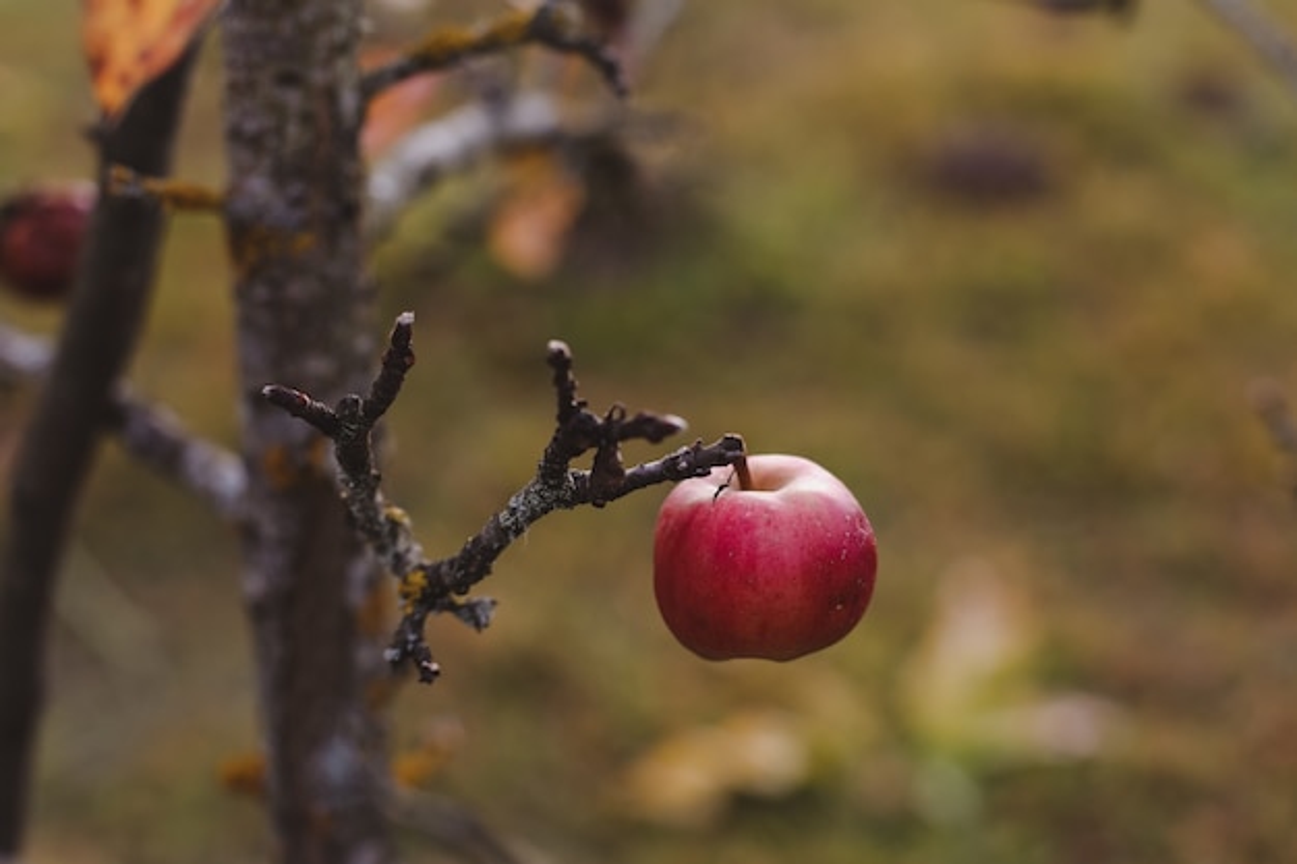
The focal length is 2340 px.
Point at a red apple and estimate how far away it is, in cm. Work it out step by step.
Pixel: (763, 560)
Edge pixels: (653, 579), (875, 541)
Size in the image = √((875 − 653)² + (579 − 541)²) = 225 px
True size ≈ 5.9 cm
Distance = focal length × true size ÷ size in the image = 2340 × 5.9 ÷ 225 = 61.4 cm
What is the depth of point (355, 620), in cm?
84.2
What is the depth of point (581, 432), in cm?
56.4
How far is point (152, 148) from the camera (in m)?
0.85
